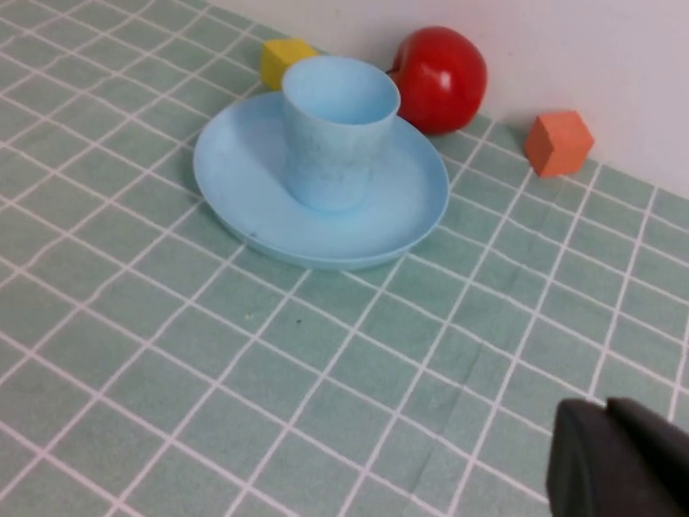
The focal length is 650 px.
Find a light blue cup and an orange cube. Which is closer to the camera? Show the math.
Light blue cup: pixel (336, 129), depth: about 40.4 cm
Orange cube: pixel (559, 141), depth: about 51.6 cm
Compare the depths: 40.4 < 51.6
Answer: light blue cup
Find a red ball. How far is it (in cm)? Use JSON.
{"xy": [440, 79], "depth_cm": 50.6}
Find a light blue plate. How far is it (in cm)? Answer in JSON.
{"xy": [242, 178], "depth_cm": 48.3}
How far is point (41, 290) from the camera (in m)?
0.40
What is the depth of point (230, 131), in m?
0.51
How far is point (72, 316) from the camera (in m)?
0.39
